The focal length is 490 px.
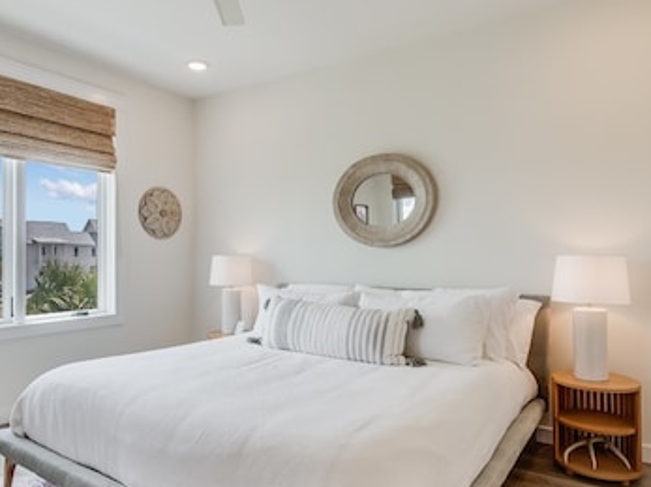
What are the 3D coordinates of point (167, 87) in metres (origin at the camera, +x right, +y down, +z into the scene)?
(-1.44, -1.42, 4.42)

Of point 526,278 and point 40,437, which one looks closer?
point 40,437

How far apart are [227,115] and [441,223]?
2.32 meters

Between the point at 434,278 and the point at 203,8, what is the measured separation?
7.59 ft

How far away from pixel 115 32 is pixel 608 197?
3348mm

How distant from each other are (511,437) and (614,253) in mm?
1286

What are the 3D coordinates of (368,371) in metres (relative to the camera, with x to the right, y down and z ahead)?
(0.21, 0.64, 2.39)

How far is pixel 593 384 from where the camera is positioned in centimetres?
259

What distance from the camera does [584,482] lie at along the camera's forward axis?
2.54 metres

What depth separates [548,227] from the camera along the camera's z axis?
306 centimetres

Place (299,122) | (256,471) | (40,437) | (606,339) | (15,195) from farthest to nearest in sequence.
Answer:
(299,122), (15,195), (606,339), (40,437), (256,471)

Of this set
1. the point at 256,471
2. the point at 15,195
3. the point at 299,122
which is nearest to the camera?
the point at 256,471

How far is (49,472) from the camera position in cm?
198

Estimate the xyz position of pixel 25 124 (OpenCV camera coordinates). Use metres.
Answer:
(-2.13, -0.84, 3.40)

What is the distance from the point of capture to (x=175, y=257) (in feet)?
15.0

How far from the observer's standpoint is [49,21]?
10.5 feet

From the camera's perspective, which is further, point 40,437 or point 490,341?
point 490,341

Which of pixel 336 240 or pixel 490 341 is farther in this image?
pixel 336 240

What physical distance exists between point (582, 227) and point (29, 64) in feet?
12.7

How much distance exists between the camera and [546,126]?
10.1 feet

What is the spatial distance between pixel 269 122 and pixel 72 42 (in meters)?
1.60

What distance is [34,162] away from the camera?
3.54m

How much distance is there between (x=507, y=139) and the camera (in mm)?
3218
